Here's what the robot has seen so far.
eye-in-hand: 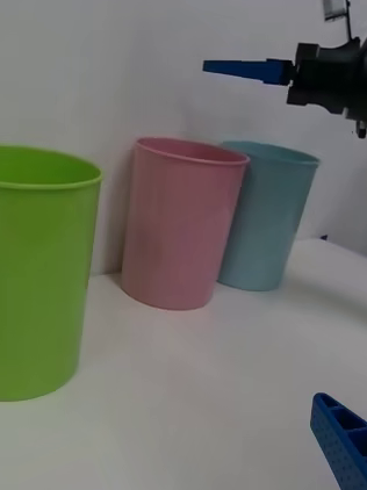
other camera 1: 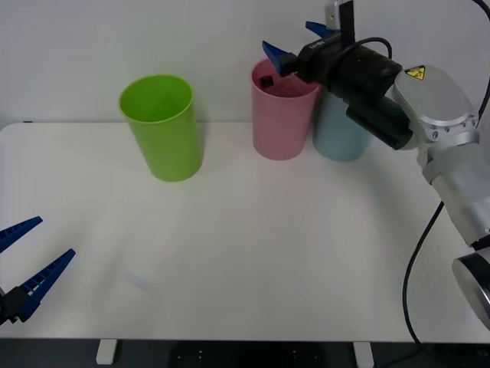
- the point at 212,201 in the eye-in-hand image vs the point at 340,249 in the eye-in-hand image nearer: The point at 212,201 in the eye-in-hand image.
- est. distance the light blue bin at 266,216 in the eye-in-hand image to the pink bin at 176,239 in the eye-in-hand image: 6 inches.
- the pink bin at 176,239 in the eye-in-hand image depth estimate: 23 inches.
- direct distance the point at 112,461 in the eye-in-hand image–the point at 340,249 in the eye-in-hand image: 31 inches.
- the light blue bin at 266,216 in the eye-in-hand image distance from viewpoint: 27 inches.
